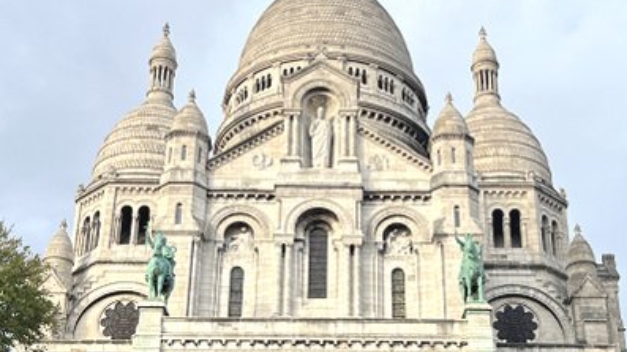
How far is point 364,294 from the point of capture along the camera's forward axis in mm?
37429

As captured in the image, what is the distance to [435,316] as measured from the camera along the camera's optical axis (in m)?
36.5

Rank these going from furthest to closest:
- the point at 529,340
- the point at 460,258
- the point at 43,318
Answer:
the point at 529,340 → the point at 460,258 → the point at 43,318

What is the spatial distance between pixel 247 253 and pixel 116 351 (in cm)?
725

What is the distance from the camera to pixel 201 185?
39124 mm

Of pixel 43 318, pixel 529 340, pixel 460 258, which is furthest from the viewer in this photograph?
pixel 529 340

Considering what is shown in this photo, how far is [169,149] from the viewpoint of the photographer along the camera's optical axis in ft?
132

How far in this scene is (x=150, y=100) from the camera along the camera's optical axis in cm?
5611

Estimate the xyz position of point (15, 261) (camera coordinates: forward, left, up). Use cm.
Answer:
(2894, 860, -245)

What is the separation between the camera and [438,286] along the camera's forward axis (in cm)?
3710

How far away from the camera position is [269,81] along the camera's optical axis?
53.7 metres

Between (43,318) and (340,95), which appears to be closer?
(43,318)

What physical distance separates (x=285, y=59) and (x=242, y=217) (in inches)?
656

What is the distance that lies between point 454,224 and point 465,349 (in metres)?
7.47

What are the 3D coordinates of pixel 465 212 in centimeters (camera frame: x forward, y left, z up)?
(3817, -589, -141)

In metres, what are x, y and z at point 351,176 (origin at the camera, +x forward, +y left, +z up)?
(39.36, -1.52, 0.00)

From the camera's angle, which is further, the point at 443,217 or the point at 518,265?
the point at 518,265

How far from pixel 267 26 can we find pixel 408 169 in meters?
20.5

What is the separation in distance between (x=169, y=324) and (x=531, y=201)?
75.0 feet

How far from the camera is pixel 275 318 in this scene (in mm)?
32296

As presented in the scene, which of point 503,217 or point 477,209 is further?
point 503,217

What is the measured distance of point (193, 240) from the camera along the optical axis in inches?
1493

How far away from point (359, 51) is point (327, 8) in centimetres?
428
